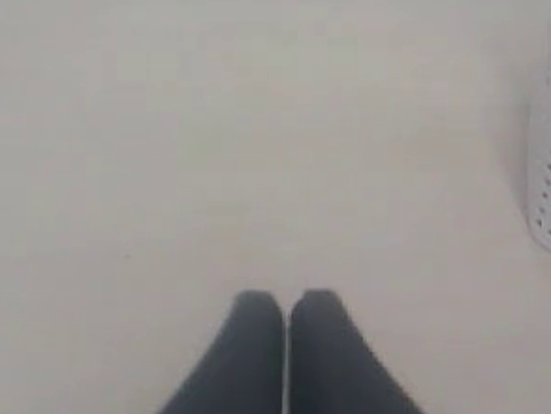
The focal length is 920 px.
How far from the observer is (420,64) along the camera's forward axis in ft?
1.739

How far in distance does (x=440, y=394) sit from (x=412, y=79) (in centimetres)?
22.1

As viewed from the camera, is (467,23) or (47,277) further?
(467,23)

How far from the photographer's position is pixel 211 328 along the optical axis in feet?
1.178

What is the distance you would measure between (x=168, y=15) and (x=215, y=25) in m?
0.030

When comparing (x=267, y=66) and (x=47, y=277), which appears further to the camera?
(x=267, y=66)

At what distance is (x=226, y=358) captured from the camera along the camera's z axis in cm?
9.7

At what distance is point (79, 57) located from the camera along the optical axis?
1.673 ft

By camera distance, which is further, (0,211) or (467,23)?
(467,23)

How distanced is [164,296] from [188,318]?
16mm

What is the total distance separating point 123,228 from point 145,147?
0.059 m

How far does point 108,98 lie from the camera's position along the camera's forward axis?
1.575 feet

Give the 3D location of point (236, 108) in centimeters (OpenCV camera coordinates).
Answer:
(-2.1, -5.2, 48.1)

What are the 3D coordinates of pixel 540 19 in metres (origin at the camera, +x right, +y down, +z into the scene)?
(0.172, -0.121, 0.589)

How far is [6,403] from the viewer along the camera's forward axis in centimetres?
33.3

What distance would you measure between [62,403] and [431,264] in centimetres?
16.1

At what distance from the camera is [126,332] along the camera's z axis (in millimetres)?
360

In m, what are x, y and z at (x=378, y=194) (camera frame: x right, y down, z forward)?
(0.049, -0.006, 0.433)

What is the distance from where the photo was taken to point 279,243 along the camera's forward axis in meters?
0.402

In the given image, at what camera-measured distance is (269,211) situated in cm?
41.8

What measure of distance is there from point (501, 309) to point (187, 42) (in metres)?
0.249
